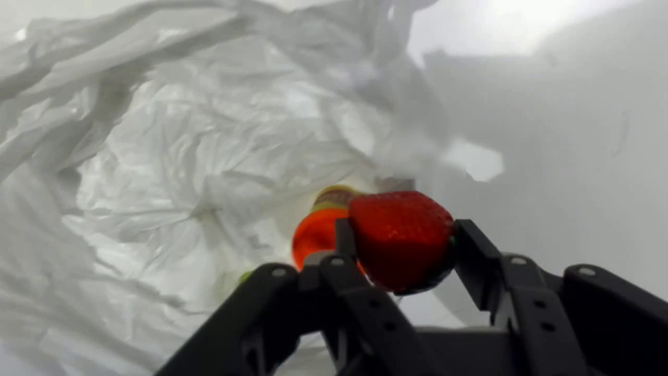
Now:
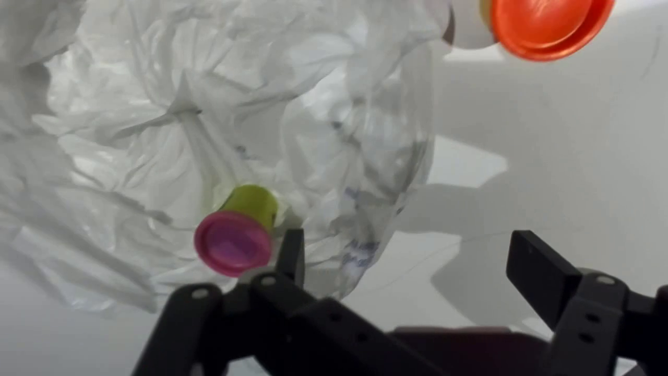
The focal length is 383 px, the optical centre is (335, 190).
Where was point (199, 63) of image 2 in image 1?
[219, 166]
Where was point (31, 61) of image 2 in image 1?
[64, 167]
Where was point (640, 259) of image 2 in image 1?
hidden
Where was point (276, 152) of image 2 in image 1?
[290, 244]
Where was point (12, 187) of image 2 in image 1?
[39, 286]
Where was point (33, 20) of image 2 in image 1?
[71, 138]
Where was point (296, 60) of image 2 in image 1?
[309, 165]
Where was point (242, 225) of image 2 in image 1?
hidden
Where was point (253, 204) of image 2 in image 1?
hidden
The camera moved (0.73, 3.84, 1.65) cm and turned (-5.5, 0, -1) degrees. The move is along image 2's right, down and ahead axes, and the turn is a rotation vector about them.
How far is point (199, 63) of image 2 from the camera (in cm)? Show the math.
Same point in image 1: (219, 166)
Lens distortion: small
With the camera's turn undone = (219, 166) rotated by (5.5, 0, 1) degrees = (218, 127)
Disparity in y = 127 − 63 = 64 px
Pixels from centre = 127 − 190 = -63 px
Depth = (focal length × move down − pixels from centre × move ahead) ÷ disparity = (383 × 3.84 − (-63) × 1.65) ÷ 64 = (1470.72 − (-103.95)) ÷ 64 = 1574.67 ÷ 64 = 24.6 cm
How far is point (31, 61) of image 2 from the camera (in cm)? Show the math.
Same point in image 1: (64, 167)
Lens distortion: small
With the camera's turn undone = (64, 167) rotated by (5.5, 0, 1) degrees = (62, 125)
Disparity in y = 125 − 61 = 64 px
Pixels from centre = 125 − 190 = -65 px
Depth = (focal length × move down − pixels from centre × move ahead) ÷ disparity = (383 × 3.84 − (-65) × 1.65) ÷ 64 = (1470.72 − (-107.25)) ÷ 64 = 1577.97 ÷ 64 = 24.7 cm
